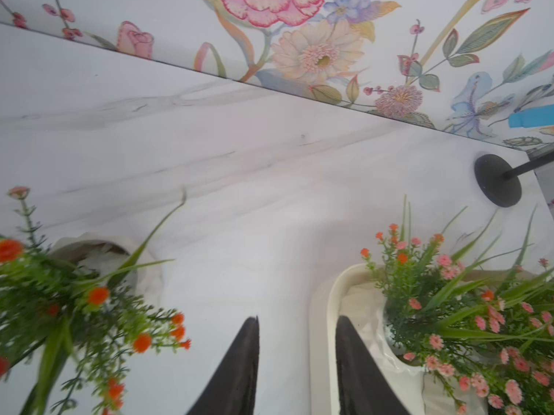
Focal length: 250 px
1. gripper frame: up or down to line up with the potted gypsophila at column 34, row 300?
down
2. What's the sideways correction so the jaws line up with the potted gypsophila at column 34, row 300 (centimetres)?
left by 14.6 cm
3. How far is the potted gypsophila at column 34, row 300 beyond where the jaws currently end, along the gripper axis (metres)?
0.034 m
